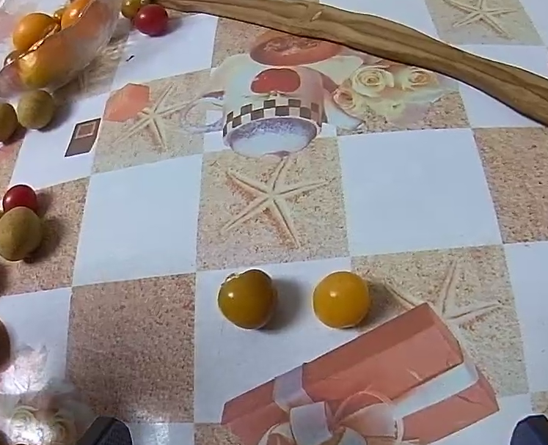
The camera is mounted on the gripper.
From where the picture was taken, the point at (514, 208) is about 18.1 cm away.
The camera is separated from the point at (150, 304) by 19.1 cm.
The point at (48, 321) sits 19.8 cm from the camera.
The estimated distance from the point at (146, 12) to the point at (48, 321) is 20.3 cm.
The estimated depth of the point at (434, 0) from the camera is 25.5 cm.
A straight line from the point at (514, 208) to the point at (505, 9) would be 15.4 cm long.
